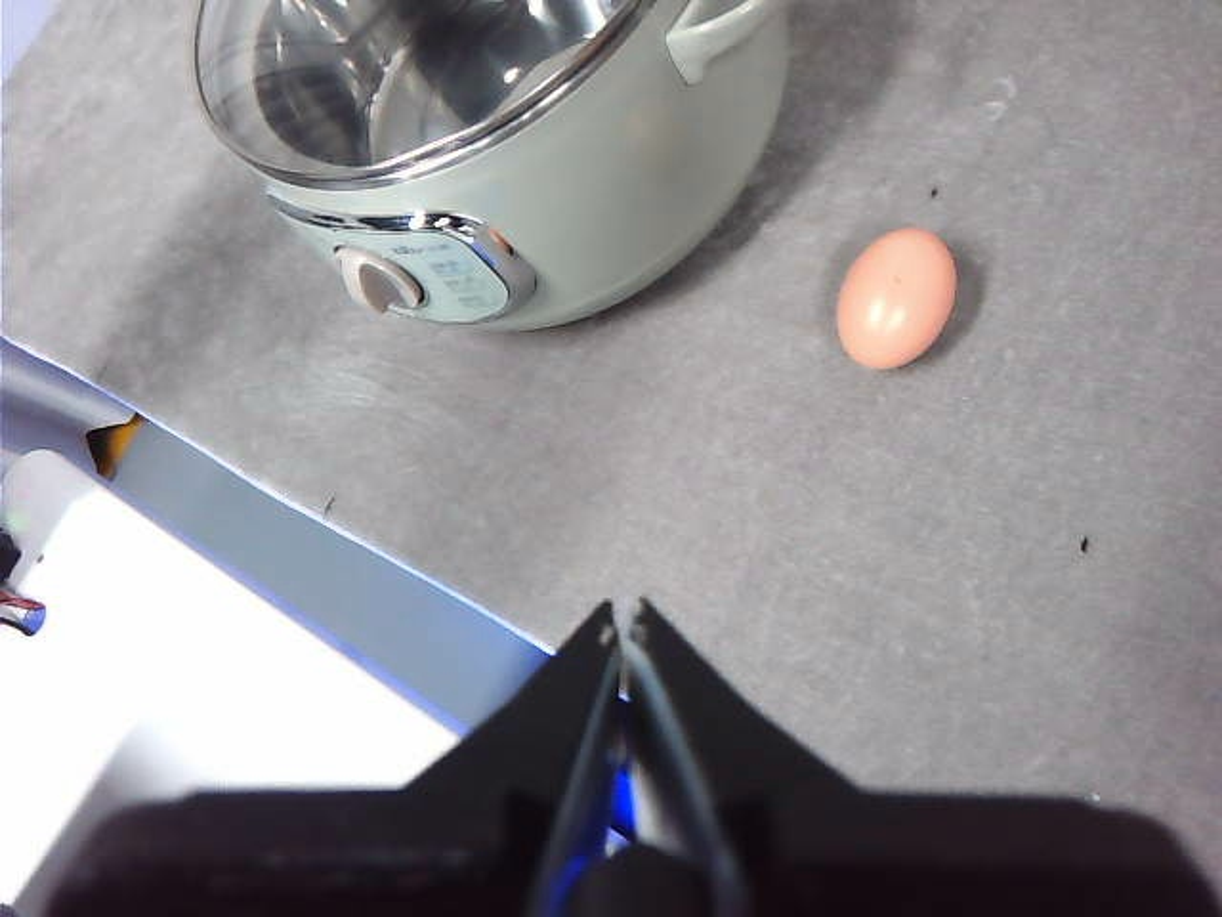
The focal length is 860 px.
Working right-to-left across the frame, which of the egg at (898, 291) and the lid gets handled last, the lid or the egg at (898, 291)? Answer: The lid.
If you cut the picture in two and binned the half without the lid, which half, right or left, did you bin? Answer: Right.
